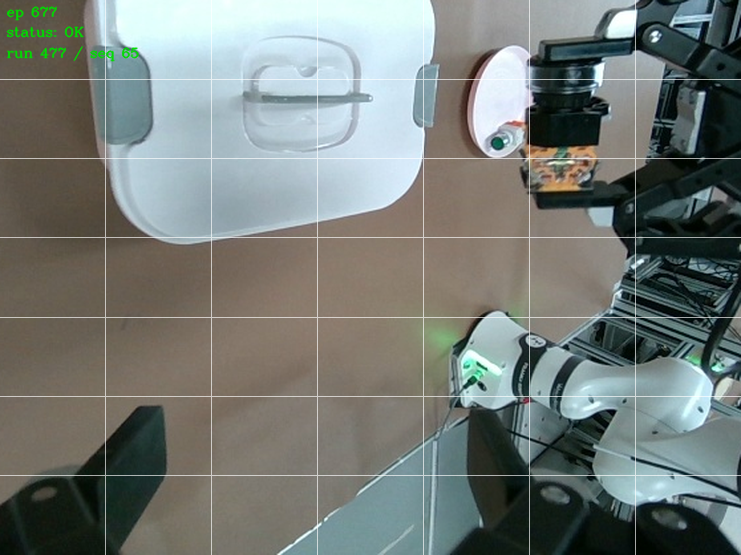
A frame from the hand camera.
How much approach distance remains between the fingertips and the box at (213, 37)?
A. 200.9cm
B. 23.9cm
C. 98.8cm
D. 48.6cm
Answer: B. 23.9cm
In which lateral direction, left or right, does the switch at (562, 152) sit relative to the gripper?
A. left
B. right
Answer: B. right
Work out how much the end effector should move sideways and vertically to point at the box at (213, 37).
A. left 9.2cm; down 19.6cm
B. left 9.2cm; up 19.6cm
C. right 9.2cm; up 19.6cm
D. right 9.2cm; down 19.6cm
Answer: B. left 9.2cm; up 19.6cm
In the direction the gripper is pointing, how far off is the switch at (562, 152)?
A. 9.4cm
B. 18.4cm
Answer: B. 18.4cm
